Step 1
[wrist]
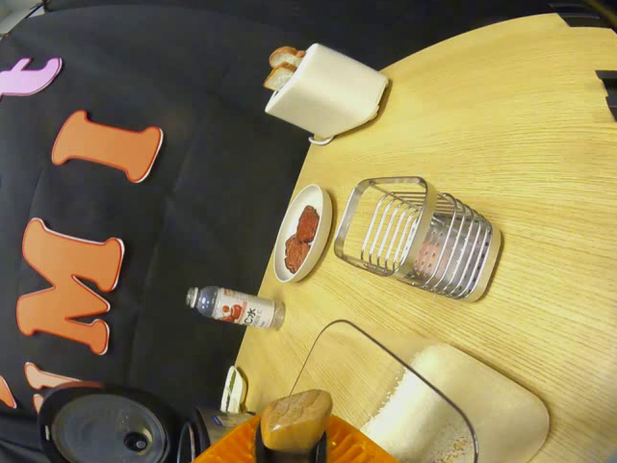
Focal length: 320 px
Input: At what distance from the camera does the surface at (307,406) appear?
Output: about 9.9 centimeters
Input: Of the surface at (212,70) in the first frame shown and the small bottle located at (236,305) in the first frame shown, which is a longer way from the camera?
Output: the surface at (212,70) in the first frame shown
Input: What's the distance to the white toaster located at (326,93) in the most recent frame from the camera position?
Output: about 41.0 centimeters
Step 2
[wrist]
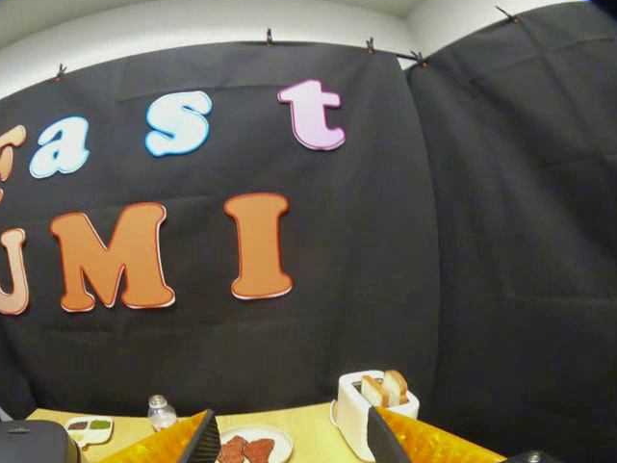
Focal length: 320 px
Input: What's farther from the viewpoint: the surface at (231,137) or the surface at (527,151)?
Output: the surface at (231,137)
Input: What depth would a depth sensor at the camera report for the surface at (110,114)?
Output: about 70.3 centimeters
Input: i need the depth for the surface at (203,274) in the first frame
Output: about 71.7 centimeters
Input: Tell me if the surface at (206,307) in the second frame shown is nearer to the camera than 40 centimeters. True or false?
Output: false
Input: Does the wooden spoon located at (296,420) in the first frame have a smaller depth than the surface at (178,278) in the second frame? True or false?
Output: true
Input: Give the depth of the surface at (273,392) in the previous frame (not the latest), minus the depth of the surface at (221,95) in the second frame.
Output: -29.7 centimeters
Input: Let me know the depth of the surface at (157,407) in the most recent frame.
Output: about 45.6 centimeters
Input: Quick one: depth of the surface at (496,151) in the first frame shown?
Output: about 23.7 centimeters
